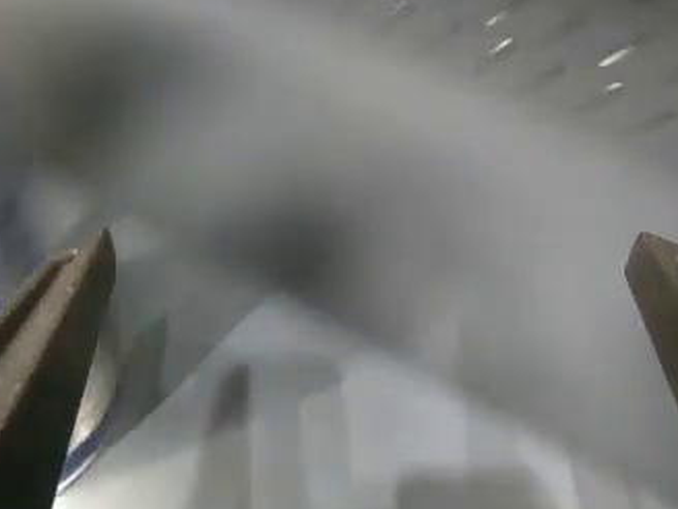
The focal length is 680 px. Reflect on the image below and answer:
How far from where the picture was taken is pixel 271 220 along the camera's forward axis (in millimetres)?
270

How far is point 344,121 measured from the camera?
12.12 inches

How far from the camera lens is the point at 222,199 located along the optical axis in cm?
27.5

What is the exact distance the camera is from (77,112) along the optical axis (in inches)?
11.85

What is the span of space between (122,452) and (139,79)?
0.608ft

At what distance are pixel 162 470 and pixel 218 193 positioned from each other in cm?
11.8

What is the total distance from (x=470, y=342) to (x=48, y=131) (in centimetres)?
20.0

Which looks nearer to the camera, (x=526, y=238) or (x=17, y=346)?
(x=17, y=346)

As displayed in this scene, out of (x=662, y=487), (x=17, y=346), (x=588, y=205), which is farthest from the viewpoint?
(x=588, y=205)

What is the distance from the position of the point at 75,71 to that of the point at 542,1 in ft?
0.703

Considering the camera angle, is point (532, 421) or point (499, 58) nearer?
point (532, 421)

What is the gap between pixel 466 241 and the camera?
0.272 meters

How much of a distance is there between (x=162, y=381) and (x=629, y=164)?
0.223 m

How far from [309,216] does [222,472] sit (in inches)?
4.34

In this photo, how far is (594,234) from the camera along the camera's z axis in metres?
0.280

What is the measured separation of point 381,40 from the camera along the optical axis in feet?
1.084

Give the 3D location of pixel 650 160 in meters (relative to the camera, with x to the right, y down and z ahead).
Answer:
(0.139, -0.042, 0.306)

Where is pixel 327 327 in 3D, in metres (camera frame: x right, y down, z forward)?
(-0.004, 0.026, 0.240)

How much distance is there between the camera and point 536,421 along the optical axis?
22.4 centimetres

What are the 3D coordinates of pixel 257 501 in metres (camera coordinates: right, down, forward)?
(-0.024, 0.073, 0.197)

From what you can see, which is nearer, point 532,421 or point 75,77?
point 532,421

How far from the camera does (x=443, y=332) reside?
243 mm

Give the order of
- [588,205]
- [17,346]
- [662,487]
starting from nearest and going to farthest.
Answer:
1. [17,346]
2. [662,487]
3. [588,205]
